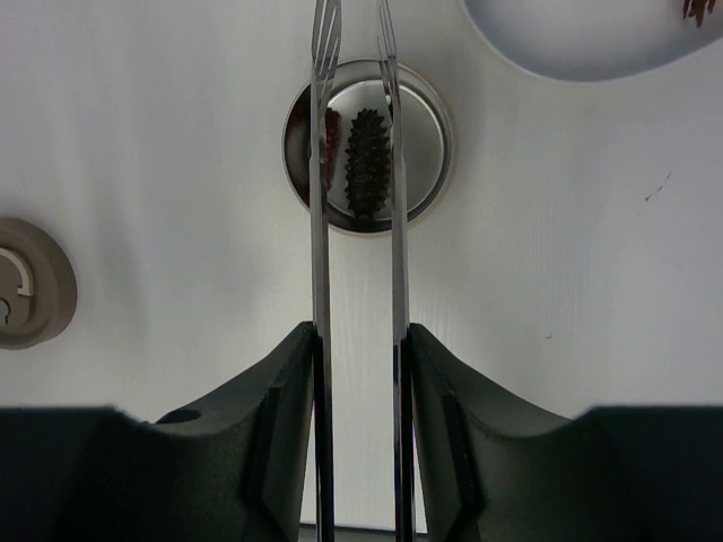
Give the distance from the end effector fingertips to the white plate @ column 588, row 34.
26.6 centimeters
Is the target, the round steel tin @ column 423, row 145, left or right of where the fingers are?
right
The round steel tin @ column 423, row 145: how far in front of the fingers, along the direction the hand points?
19.8 centimeters
